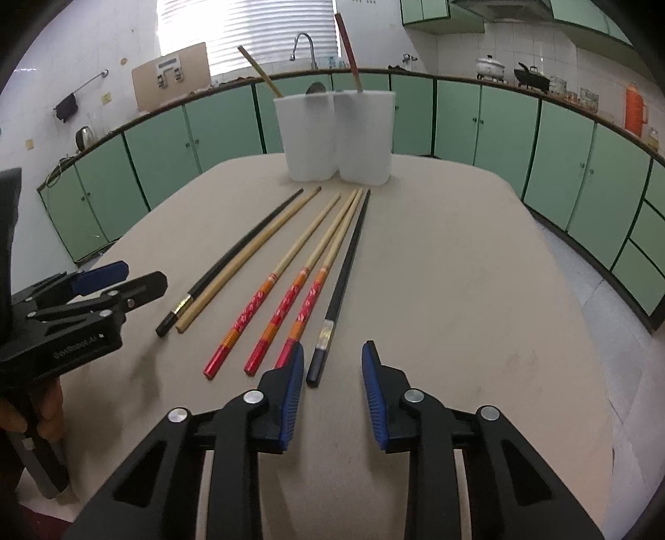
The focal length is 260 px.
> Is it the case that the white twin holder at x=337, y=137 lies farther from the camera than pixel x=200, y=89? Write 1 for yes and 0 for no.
0
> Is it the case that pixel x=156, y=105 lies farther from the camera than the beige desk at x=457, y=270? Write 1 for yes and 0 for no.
1
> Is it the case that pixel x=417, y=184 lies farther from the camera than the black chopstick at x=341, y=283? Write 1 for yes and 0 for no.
1
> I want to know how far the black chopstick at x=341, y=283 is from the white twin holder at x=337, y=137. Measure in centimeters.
21.1 cm
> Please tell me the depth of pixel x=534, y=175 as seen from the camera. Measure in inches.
41.6 in
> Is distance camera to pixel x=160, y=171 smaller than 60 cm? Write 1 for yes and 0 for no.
0
